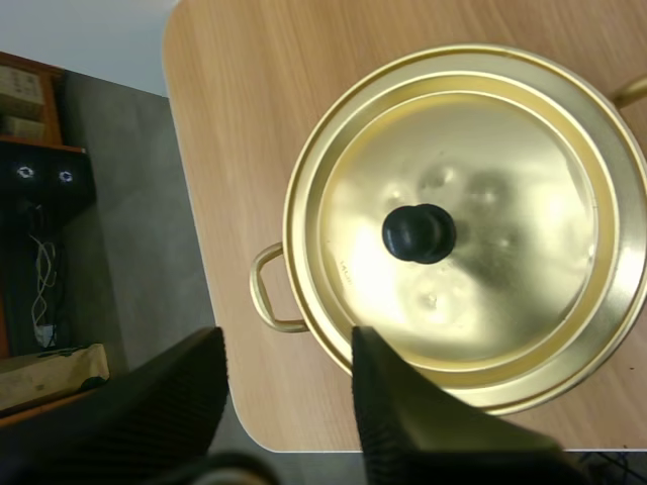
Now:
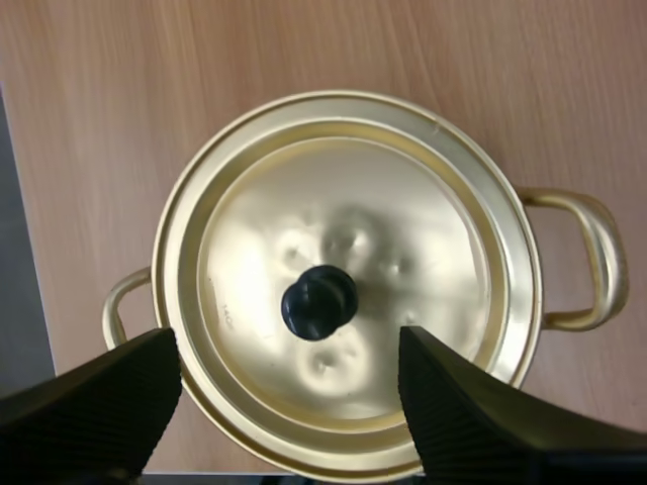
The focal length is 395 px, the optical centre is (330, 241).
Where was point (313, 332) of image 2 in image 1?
[412, 249]
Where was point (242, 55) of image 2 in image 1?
[343, 66]
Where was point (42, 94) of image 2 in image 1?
[204, 137]
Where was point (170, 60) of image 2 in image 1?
[289, 86]
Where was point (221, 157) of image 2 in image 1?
[329, 134]
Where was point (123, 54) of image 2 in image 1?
[255, 91]
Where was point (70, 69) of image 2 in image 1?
[220, 113]
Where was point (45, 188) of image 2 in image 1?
[208, 207]
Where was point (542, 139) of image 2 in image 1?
out of view
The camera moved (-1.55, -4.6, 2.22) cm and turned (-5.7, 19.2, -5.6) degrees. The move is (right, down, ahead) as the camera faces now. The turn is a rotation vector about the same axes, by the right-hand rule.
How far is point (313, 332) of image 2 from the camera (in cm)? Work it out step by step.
Same point in image 1: (412, 249)
Lens distortion: small
Corrected for the turn = (412, 249) rotated by (5.7, -19.2, 5.6) degrees = (279, 211)
Disparity in y = 211 − 332 = -121 px
Pixels from centre = 211 − 241 = -30 px
Depth = (focal length × move down − pixels from centre × move ahead) ÷ disparity = (395 × (-4.6) − (-30) × 2.22) ÷ (-121) = (-1817 − (-66.6)) ÷ (-121) = -1750.4 ÷ (-121) = 14.5 cm
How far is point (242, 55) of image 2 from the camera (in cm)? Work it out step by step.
Same point in image 1: (343, 66)
Lens distortion: small
Corrected for the turn = (343, 66) rotated by (5.7, -19.2, 5.6) degrees = (225, 4)
Disparity in y = 4 − 55 = -51 px
Pixels from centre = 4 − 241 = -237 px
Depth = (focal length × move down − pixels from centre × move ahead) ÷ disparity = (395 × (-4.6) − (-237) × 2.22) ÷ (-51) = (-1817 − (-526.14)) ÷ (-51) = -1290.86 ÷ (-51) = 25.3 cm
